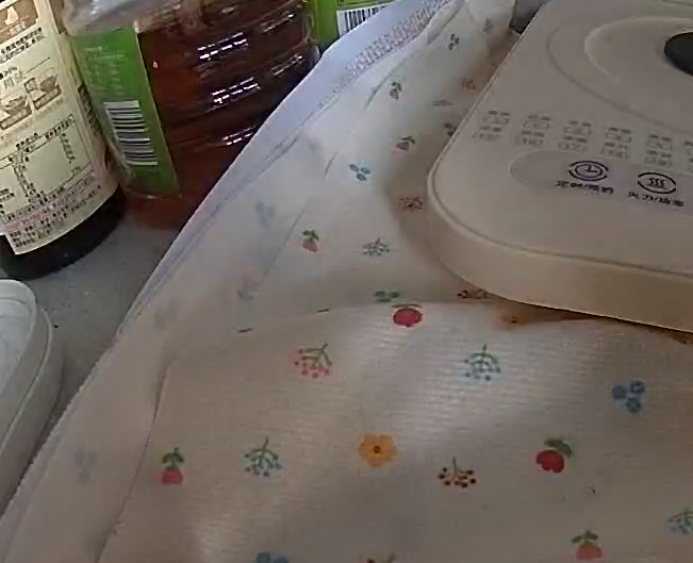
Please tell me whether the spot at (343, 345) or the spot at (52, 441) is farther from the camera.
The spot at (343, 345)
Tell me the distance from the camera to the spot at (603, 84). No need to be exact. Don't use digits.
Twenty-one centimetres
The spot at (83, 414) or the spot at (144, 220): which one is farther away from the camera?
The spot at (144, 220)
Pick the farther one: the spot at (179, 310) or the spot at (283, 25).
The spot at (283, 25)
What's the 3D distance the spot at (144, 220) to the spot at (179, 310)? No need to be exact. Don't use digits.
Ten centimetres
